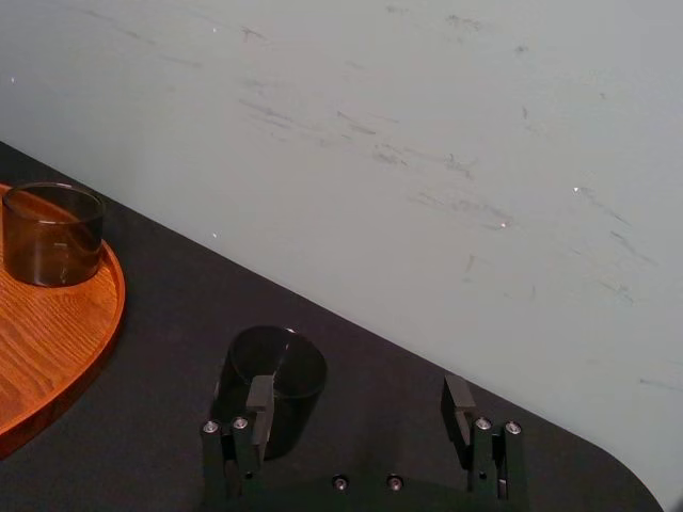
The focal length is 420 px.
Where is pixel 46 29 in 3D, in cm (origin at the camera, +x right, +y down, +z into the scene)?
(-32.5, -25.5, 45.5)

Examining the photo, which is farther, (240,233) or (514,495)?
(240,233)

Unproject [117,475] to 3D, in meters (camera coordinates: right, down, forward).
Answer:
(-0.125, 0.118, 0.231)

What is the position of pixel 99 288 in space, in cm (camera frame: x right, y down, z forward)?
(-20.3, 2.2, 34.6)

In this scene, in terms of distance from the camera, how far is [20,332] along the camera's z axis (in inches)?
11.17

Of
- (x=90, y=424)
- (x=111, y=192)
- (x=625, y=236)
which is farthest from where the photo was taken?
(x=111, y=192)

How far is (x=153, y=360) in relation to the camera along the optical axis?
1.016ft

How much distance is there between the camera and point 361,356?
404 mm

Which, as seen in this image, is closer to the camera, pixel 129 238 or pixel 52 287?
pixel 52 287

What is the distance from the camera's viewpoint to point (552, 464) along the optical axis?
0.369m

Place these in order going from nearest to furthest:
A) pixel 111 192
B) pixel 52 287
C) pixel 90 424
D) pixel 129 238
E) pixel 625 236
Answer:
pixel 90 424 < pixel 52 287 < pixel 625 236 < pixel 129 238 < pixel 111 192

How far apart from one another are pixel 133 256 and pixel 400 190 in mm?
269

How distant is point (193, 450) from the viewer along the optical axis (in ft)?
0.848

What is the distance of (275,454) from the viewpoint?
27.2cm

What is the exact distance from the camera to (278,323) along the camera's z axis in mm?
401

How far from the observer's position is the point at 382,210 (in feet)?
1.357

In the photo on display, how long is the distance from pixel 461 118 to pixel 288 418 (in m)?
0.281

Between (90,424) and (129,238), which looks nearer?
(90,424)

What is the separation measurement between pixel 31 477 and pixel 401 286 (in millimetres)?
323

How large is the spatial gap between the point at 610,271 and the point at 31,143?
0.660 m

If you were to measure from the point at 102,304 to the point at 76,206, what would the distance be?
90mm

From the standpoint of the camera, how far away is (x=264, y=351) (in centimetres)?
30.0

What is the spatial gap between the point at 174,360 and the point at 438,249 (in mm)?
254
